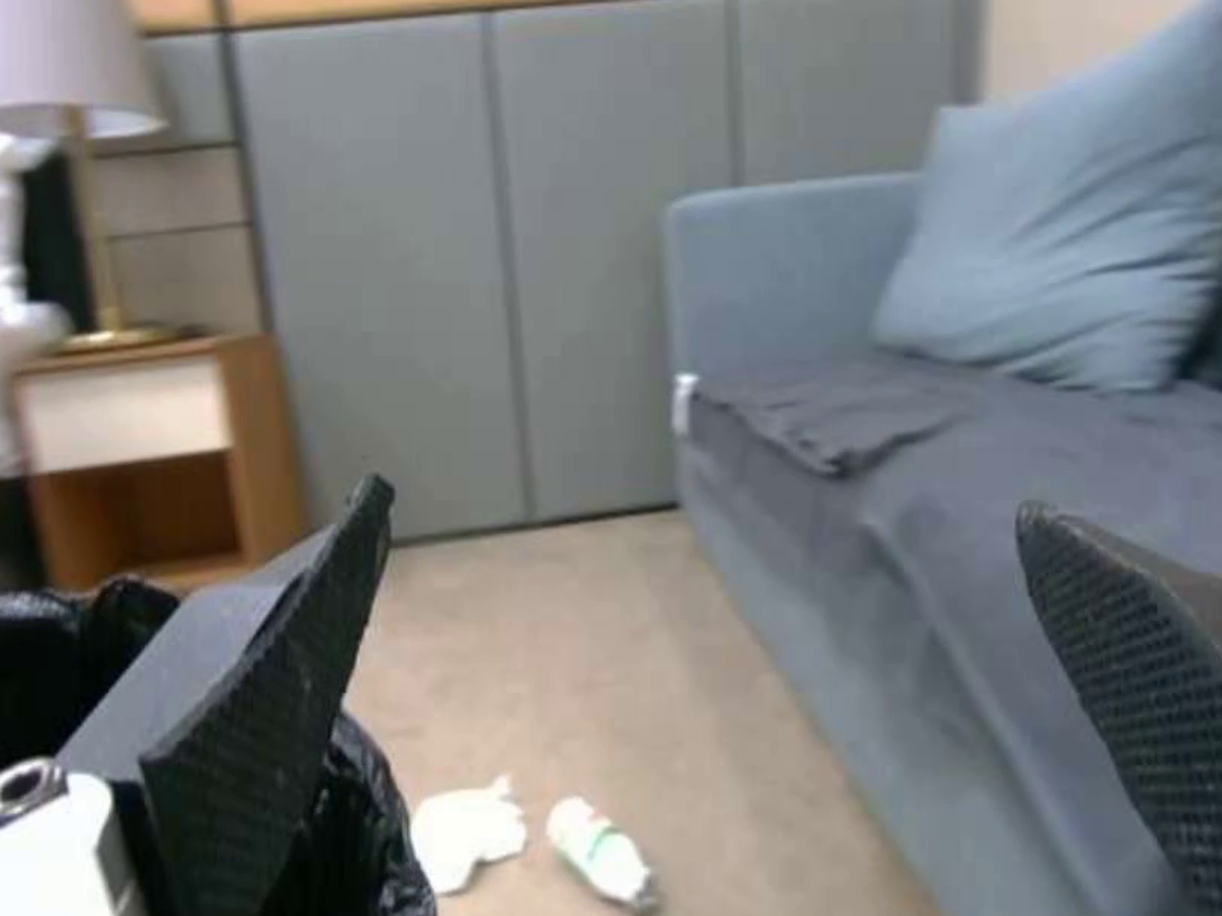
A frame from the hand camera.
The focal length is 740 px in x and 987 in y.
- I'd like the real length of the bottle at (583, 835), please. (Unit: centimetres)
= 14.8
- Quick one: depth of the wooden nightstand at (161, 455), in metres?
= 1.420
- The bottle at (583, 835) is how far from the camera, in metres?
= 0.775
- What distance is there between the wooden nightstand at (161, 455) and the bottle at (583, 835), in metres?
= 1.147
